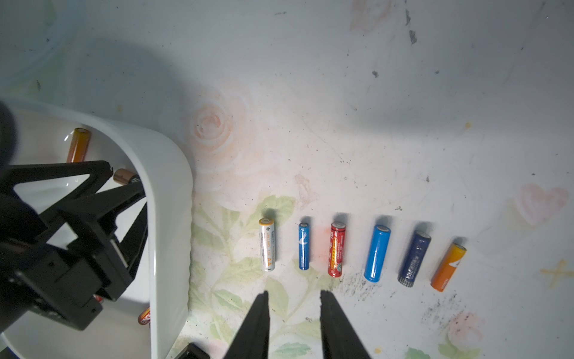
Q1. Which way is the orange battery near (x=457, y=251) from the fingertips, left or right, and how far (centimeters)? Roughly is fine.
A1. 14 cm to the right.

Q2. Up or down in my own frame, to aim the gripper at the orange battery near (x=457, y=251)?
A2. Down.

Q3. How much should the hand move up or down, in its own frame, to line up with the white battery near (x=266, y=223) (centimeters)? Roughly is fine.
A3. 3 cm down.

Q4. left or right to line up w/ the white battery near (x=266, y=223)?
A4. Left.

